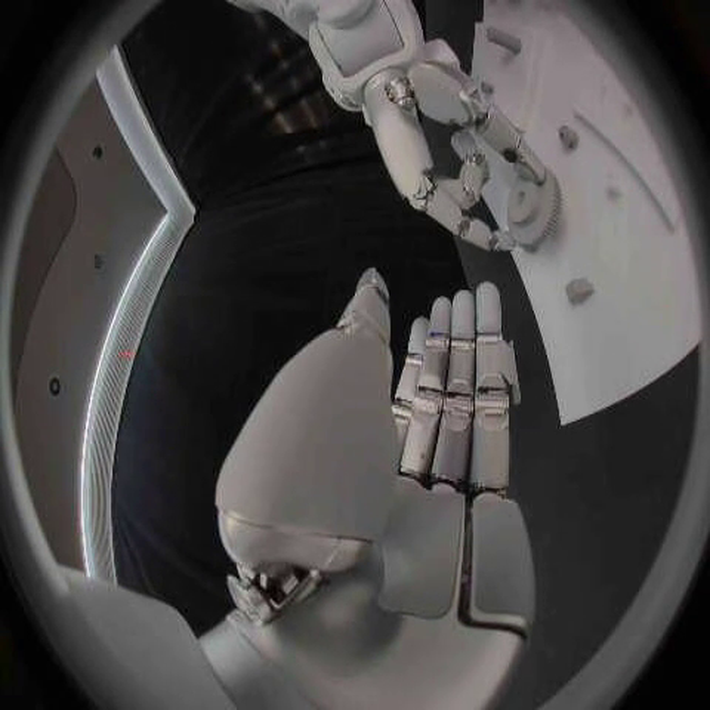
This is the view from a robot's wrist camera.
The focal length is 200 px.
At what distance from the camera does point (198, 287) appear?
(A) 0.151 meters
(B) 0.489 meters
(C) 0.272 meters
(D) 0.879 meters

(D) 0.879 meters

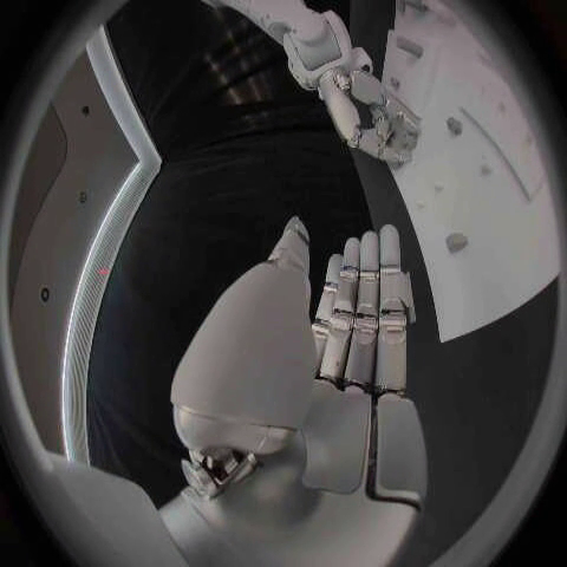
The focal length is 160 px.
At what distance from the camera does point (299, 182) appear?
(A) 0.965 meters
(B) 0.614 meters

(A) 0.965 meters

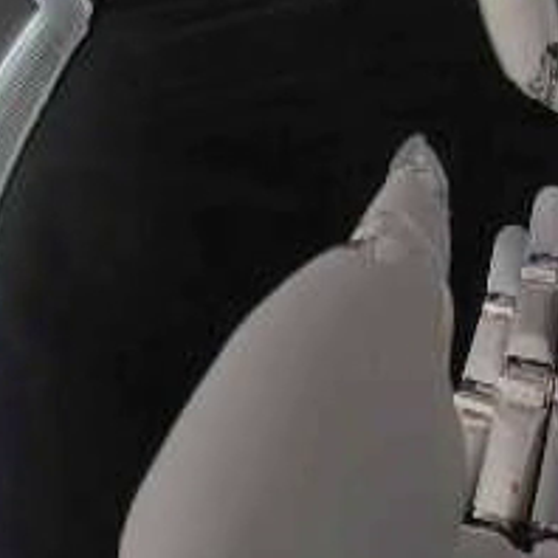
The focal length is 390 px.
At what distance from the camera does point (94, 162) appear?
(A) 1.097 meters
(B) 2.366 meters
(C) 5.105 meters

(A) 1.097 meters

